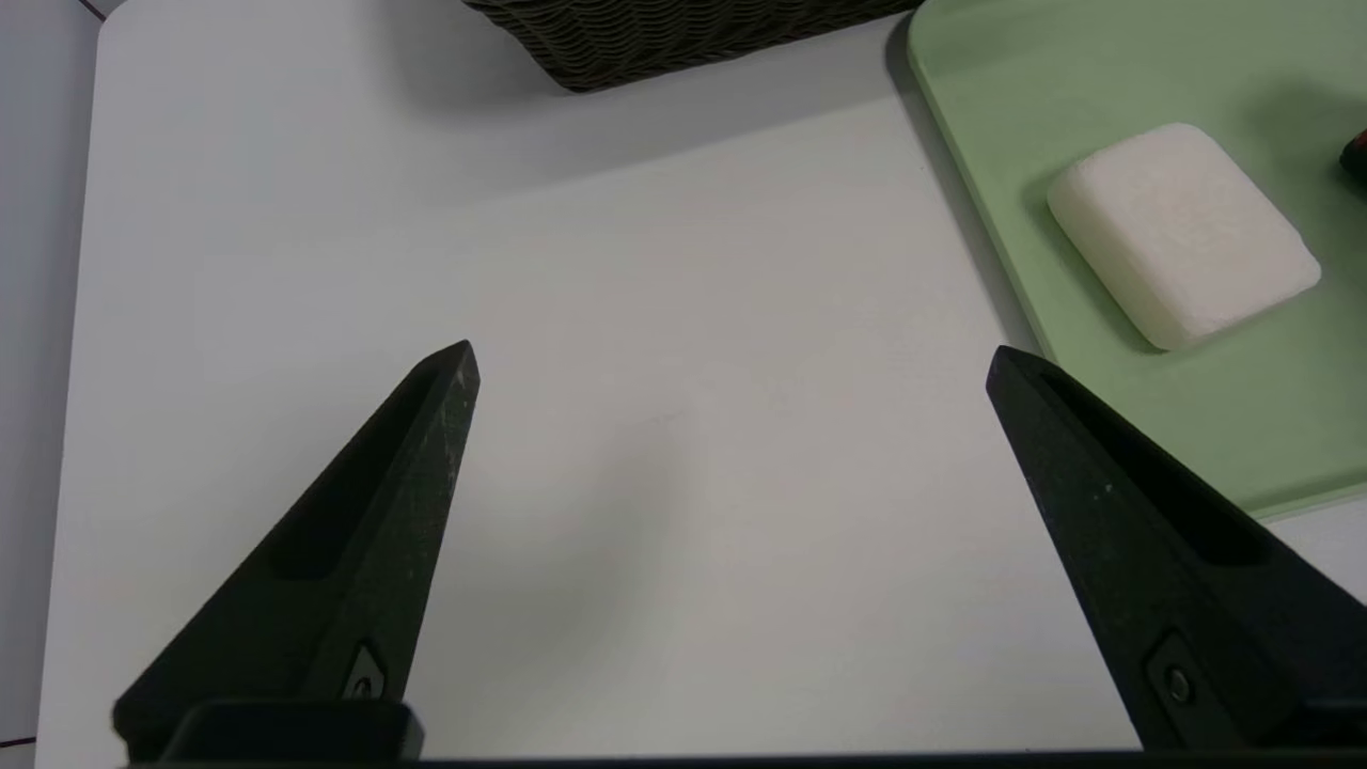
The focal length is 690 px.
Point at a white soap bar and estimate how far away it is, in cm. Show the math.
Location: (1180, 229)
Endpoints: (1114, 143), (1247, 319)
Span in pixels = sqrt((1247 - 1114)^2 + (319 - 143)^2) = 221 px
Physical span: about 8.5 cm
Depth = focal length * physical span / span in pixels = 690 * 8.5 / 221 = 26.5 cm
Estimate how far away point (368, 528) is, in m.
0.079
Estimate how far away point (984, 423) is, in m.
0.272
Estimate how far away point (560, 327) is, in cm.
30.7
